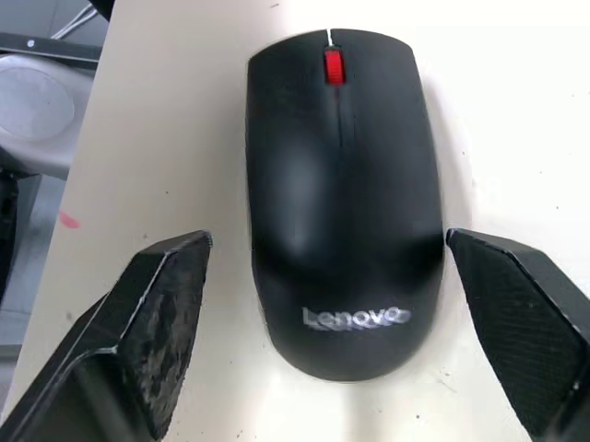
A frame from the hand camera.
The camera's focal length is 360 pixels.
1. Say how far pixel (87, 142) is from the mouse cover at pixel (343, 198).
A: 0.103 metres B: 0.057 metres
A
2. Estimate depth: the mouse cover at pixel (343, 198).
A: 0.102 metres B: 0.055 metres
A
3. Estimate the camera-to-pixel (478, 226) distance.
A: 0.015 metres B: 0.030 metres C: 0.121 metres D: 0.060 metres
C
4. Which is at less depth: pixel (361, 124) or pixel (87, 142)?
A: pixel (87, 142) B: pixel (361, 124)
B
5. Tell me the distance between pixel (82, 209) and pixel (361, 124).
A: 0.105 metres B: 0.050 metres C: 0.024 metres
A
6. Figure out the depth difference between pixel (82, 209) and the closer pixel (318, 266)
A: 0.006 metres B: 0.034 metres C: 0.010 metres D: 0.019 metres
B
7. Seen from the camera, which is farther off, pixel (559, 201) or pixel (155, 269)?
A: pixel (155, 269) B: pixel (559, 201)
B
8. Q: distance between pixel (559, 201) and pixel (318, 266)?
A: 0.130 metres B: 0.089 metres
B
